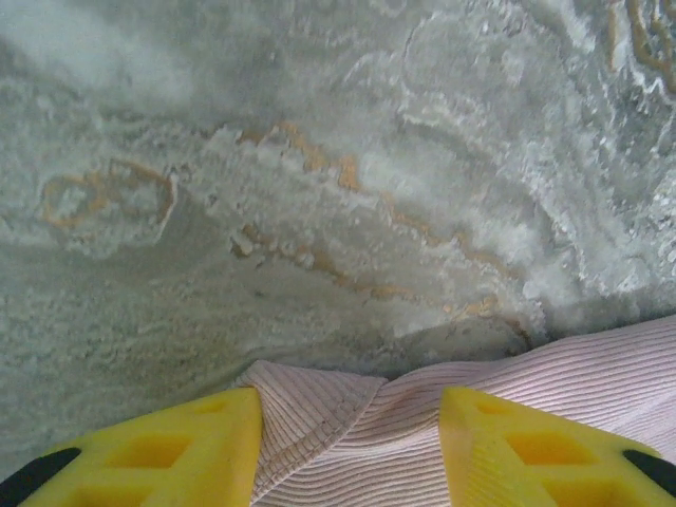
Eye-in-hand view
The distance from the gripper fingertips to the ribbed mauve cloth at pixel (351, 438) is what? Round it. ~1cm.
